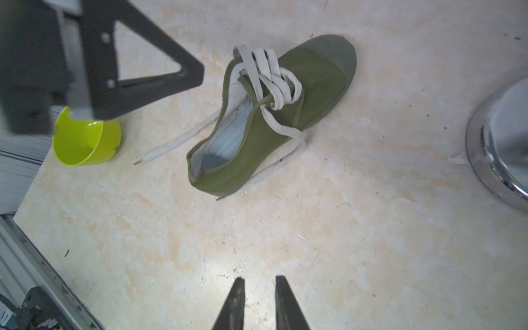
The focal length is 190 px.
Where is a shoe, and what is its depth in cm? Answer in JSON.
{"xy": [279, 94], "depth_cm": 19.0}
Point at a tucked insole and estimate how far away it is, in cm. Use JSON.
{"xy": [220, 154], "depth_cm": 26.0}
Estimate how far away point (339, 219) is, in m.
0.238
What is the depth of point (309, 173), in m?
0.254
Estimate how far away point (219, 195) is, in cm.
26.2
